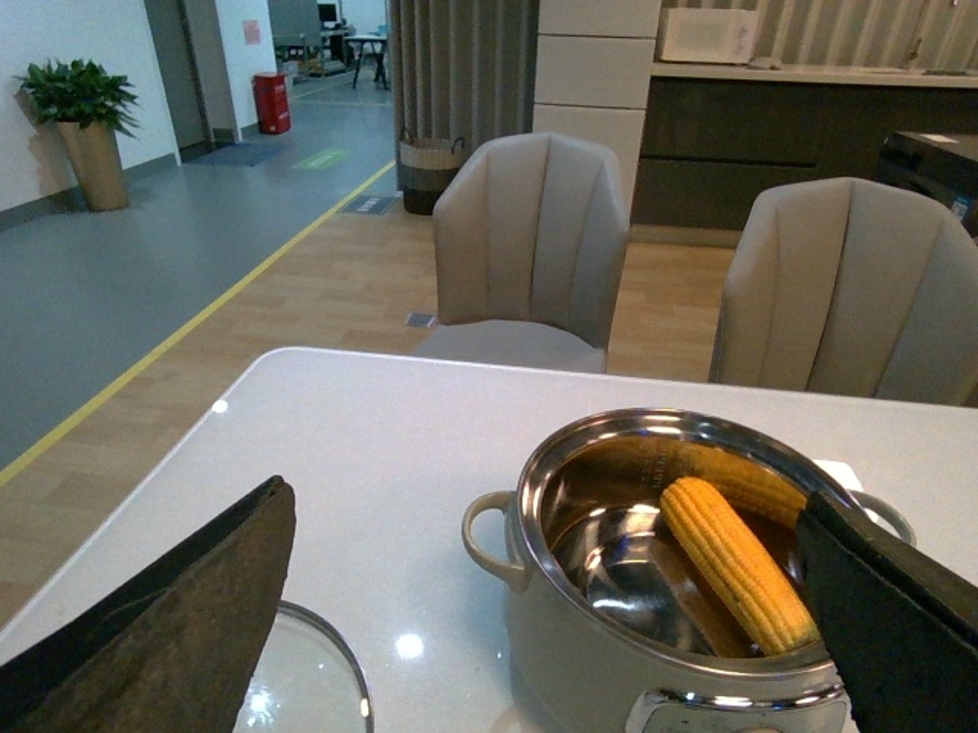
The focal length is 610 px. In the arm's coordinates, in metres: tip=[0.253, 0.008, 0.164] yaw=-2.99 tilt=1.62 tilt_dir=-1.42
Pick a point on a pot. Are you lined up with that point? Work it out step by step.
Pot: pixel (589, 672)
Going straight down, the gripper lands: below the picture
Gap right in the picture ≈ 0.055 m
Gap up in the picture ≈ 0.152 m
Picture right, in the arm's axes = (cos(yaw), sin(yaw)) = (cos(-2.99), sin(-2.99)) = (-0.989, -0.151)
Picture up, in the arm's axes = (-sin(yaw), cos(yaw)) = (0.151, -0.989)
Move = gap right × picture right + gap up × picture up = 0.055 × (-0.989, -0.151) + 0.152 × (0.151, -0.989) = (-0.031, -0.159) m
New position = tip + move = (0.253, 0.008) + (-0.031, -0.159) = (0.222, -0.151) m
Length of the move = √((-0.031)² + (-0.159)²) = 0.162 m
Lined up (within 0.02 m)? 0.162 ≥ 0.02, so no
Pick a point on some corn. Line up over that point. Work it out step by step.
Corn: pixel (734, 558)
Going straight down, the gripper lands: below the picture
Gap right in the picture ≈ 0.173 m
Gap up in the picture ≈ 0.244 m
Picture right, in the arm's axes = (cos(yaw), sin(yaw)) = (cos(-2.99), sin(-2.99)) = (-0.989, -0.151)
Picture up, in the arm's axes = (-sin(yaw), cos(yaw)) = (0.151, -0.989)
Move = gap right × picture right + gap up × picture up = 0.173 × (-0.989, -0.151) + 0.244 × (0.151, -0.989) = (-0.134, -0.267) m
New position = tip + move = (0.253, 0.008) + (-0.134, -0.267) = (0.119, -0.259) m
Length of the move = √((-0.134)² + (-0.267)²) = 0.299 m
Lined up to begin with (within 0.02 m)? 0.299 ≥ 0.02, so no
